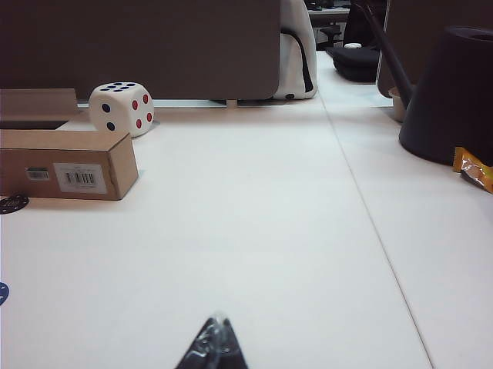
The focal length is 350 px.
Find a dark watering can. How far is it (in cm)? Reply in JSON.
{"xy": [451, 92], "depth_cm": 47.6}
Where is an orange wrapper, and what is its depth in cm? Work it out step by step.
Position in the image: (474, 168)
Edges: (467, 181), (480, 162)
Apparent size = √((480 - 467)² + (181 - 162)²) = 23 px
True size ≈ 2.9 cm
Depth = focal length × true size / apparent size = 350 × 2.9 / 23 = 44.1 cm
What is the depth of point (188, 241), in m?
0.364
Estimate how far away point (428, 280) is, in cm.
31.1
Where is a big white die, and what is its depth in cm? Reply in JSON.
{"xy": [120, 108], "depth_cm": 58.3}
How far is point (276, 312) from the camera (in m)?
0.283
